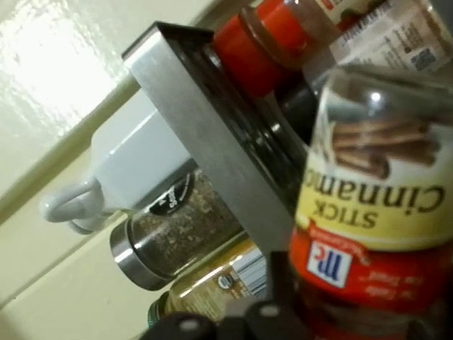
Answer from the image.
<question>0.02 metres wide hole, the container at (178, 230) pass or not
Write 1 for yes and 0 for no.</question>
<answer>0</answer>
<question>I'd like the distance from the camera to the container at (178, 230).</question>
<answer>0.278 metres</answer>
